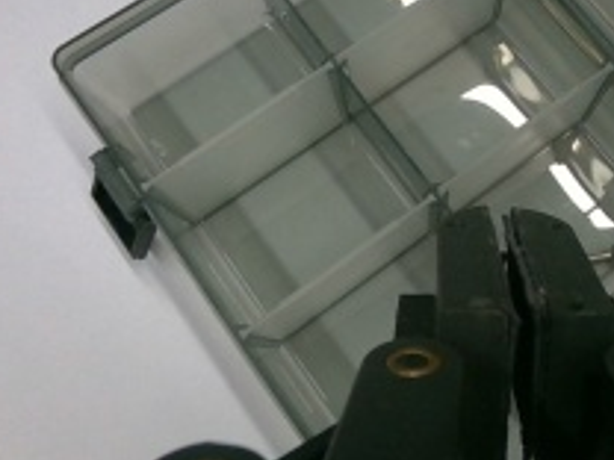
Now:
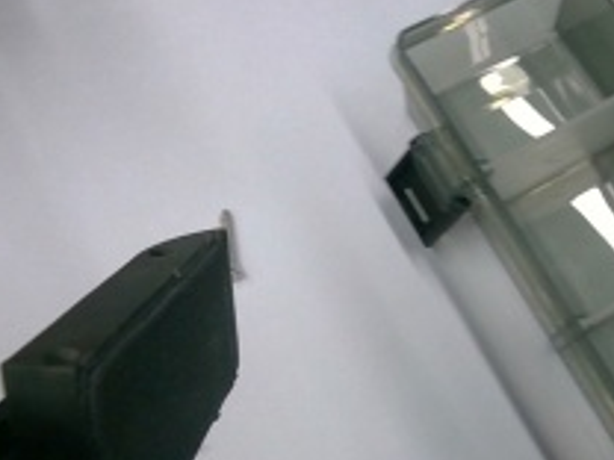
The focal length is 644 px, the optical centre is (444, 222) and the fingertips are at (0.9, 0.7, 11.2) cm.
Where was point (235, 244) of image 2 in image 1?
out of view
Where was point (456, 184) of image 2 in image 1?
[130, 203]
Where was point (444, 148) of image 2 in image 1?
[113, 169]
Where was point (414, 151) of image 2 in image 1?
[97, 170]
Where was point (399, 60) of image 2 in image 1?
[61, 82]
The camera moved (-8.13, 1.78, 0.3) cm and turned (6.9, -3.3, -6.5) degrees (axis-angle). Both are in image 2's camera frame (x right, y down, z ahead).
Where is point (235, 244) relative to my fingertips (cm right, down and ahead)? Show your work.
In image 1: out of view, so can't triangulate
Depth ≈ 21.1 cm
Right of the camera = (x - centre x) · depth / focal length = (235 - 444) · 21.1 / 644 = -6.8 cm
Down from the camera = (y - centre y) · depth / focal length = (244 - 222) · 21.1 / 644 = 0.7 cm
From the fingertips = (right, down, depth) - fingertips = (-6.8, 0.7, 21.1) - (0.9, 0.7, 11.2) = (-7.7, 0.0, 9.9) cm
If I closed now, would that point be between the fingertips? no
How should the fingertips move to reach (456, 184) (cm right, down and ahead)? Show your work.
In image 1: (130, 203)
Lens distortion: small
With the camera's turn undone = (130, 203) rotated by (-6.9, 3.3, 6.5) degrees = (174, 248)
Disparity in x = 174 - 456 = -282 px
Pixels from centre = 174 - 444 = -270 px
Depth = (focal length · move right - pixels from centre · move ahead) / disparity = (644 · (-8.13) - (-270) · 0.3) / (-282) = (-5235.72 - (-81)) / (-282) = -5154.72 / (-282) = 18.3 cm
Right of the camera = (x - centre x) · depth / focal length = (456 - 444) · 18.3 / 644 = 0.3 cm
Down from the camera = (y - centre y) · depth / focal length = (184 - 222) · 18.3 / 644 = -1.1 cm
From the fingertips = (right, down, depth) - fingertips = (0.3, -1.1, 18.3) - (0.9, 0.7, 11.2) = (-0.6, -1.8, 7.1) cm
If I closed now, would that point be between the fingertips? no
